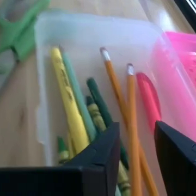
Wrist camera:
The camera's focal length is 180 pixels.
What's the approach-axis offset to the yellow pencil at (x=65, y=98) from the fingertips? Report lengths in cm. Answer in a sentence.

Counting only the direction the gripper points, the yellow pencil at (x=65, y=98) is ahead of the jaw tips by 4.4 centimetres.

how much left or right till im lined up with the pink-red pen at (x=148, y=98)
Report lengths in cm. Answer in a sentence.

The off-center distance of the pink-red pen at (x=148, y=98) from the gripper centerline is 1.7 centimetres to the right.

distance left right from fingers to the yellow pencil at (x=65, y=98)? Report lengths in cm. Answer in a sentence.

The arm's lateral step to align the jaws with the yellow pencil at (x=65, y=98) is 5.7 centimetres to the left.

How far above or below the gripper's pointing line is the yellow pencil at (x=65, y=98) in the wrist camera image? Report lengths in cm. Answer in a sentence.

Aligning the fingers with the yellow pencil at (x=65, y=98), as seen in the wrist camera, takes a vertical move of 0.3 centimetres up.

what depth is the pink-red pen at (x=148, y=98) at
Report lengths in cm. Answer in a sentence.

The range from the camera to the pink-red pen at (x=148, y=98) is 17.5 centimetres.

